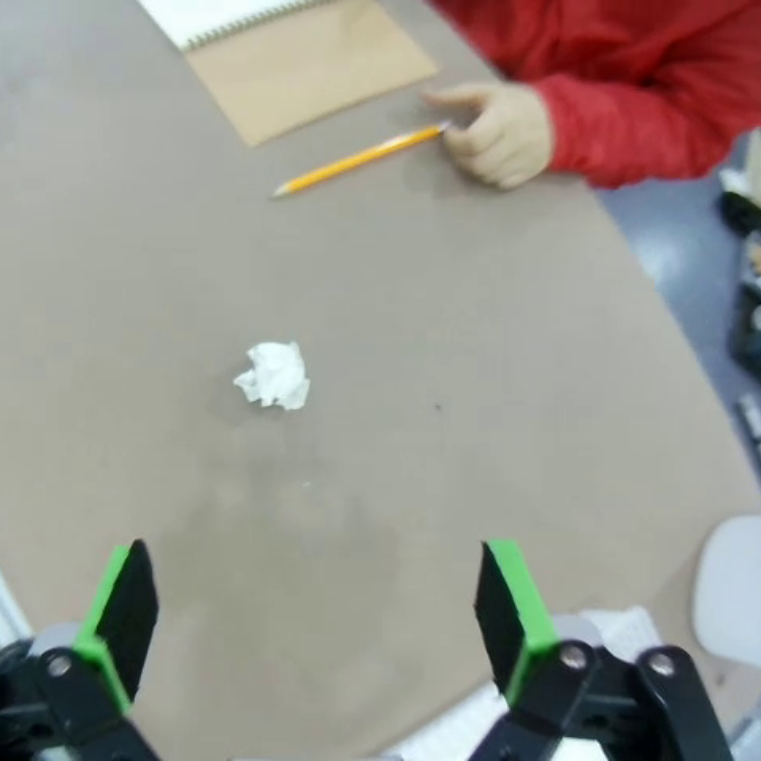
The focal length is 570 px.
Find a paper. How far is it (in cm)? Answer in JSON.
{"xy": [278, 379], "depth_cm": 37.6}
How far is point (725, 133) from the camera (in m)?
0.444
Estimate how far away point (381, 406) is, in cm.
41.5
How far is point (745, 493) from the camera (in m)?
0.444
